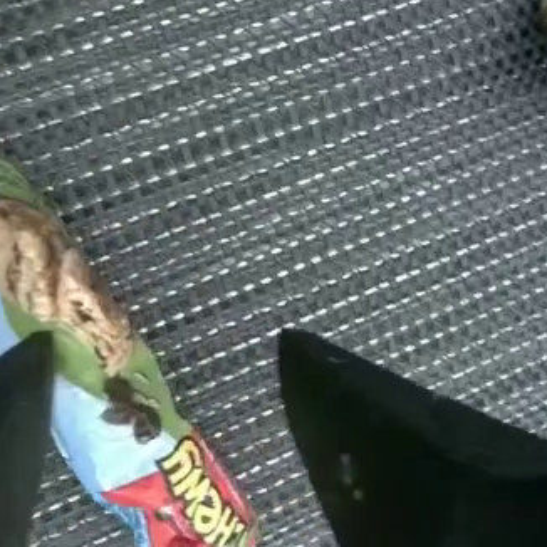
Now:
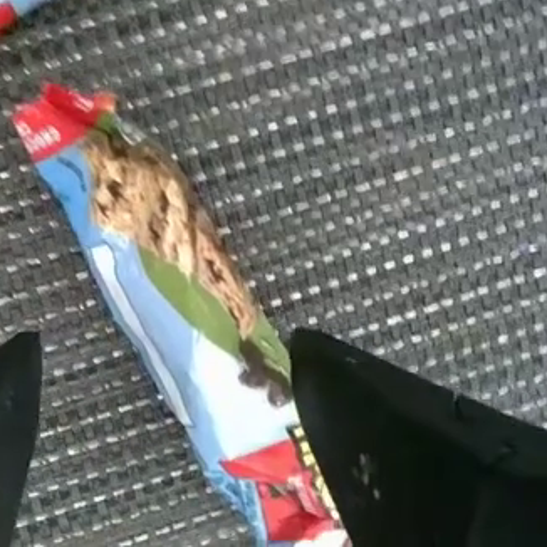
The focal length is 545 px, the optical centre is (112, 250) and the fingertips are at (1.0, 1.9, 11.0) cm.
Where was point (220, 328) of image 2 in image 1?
[83, 369]
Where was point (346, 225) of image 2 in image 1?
[222, 245]
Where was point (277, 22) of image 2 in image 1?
[142, 52]
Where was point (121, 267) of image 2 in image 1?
out of view
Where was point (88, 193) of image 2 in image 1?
out of view
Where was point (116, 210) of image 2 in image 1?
out of view
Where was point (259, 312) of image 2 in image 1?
[136, 342]
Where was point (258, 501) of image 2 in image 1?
[145, 524]
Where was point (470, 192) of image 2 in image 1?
[334, 206]
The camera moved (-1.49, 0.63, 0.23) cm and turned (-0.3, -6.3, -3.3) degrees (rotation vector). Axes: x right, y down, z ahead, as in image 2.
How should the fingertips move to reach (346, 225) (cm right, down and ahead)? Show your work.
In image 1: (222, 245)
Lens distortion: small
Without the rotation = (222, 245) rotated by (0.3, 6.3, 3.3) degrees = (286, 250)
Shift in x = 286 - 346 = -60 px
Pixels from centre = 286 - 112 = 174 px
Depth = (focal length * move right - pixels from centre * move ahead) / shift = (545 * (-1.49) - 174 * 0.23) / (-60) = (-812.05 - 40.02) / (-60) = -852.07 / (-60) = 14.2 cm
Right of the camera = (x - centre x) * depth / focal length = (346 - 112) * 14.2 / 545 = 6.1 cm
Down from the camera = (y - centre y) * depth / focal length = (225 - 250) * 14.2 / 545 = -0.7 cm
Offset = (right, down, depth) - fingertips = (6.1, -0.7, 14.2) - (1.0, 1.9, 11.0) = (5.1, -2.6, 3.2) cm
Is that point where the fingertips would close? no
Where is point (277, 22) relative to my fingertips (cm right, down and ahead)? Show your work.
In image 1: (142, 52)
Lens distortion: small
Without the rotation = (142, 52) rotated by (0.3, 6.3, 3.3) degrees = (214, 50)
Shift in x = 214 - 277 = -63 px
Pixels from centre = 214 - 112 = 102 px
Depth = (focal length * move right - pixels from centre * move ahead) / shift = (545 * (-1.49) - 102 * 0.23) / (-63) = (-812.05 - 23.46) / (-63) = -835.51 / (-63) = 13.3 cm
Right of the camera = (x - centre x) * depth / focal length = (277 - 112) * 13.3 / 545 = 4.0 cm
Down from the camera = (y - centre y) * depth / focal length = (22 - 250) * 13.3 / 545 = -5.6 cm
Offset = (right, down, depth) - fingertips = (4.0, -5.6, 13.3) - (1.0, 1.9, 11.0) = (3.0, -7.5, 2.3) cm
Is that point where the fingertips would close? no
